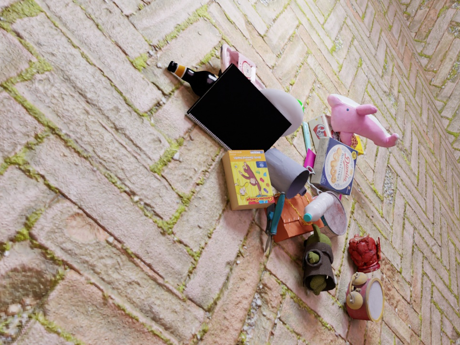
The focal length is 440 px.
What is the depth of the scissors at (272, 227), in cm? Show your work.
Opposite edges: (282, 192), (265, 254)
Physical size across the view ≈ 14.4 cm
Size in pixels = √((282 - 265)² + (254 - 192)²) = 64 px
Distance = focal length × physical size / size in pixels = 440 × 14.4 / 64 = 99.0 cm
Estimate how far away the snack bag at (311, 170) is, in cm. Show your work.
Opposite edges: (310, 154), (340, 200)
Physical size across the view ≈ 16.7 cm
Size in pixels = √((340 - 310)² + (200 - 154)²) = 55 px
Distance = focal length × physical size / size in pixels = 440 × 16.7 / 55 = 133.6 cm
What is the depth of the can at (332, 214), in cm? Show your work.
Opposite edges: (330, 192), (334, 235)
Physical size across the view ≈ 12.4 cm
Size in pixels = √((334 - 330)² + (235 - 192)²) = 43 px
Distance = focal length × physical size / size in pixels = 440 × 12.4 / 43 = 126.9 cm
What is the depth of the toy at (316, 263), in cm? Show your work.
Opposite edges: (312, 224), (319, 294)
Physical size across the view ≈ 17.5 cm
Size in pixels = √((319 - 312)² + (294 - 224)²) = 70 px
Distance = focal length × physical size / size in pixels = 440 × 17.5 / 70 = 110.0 cm
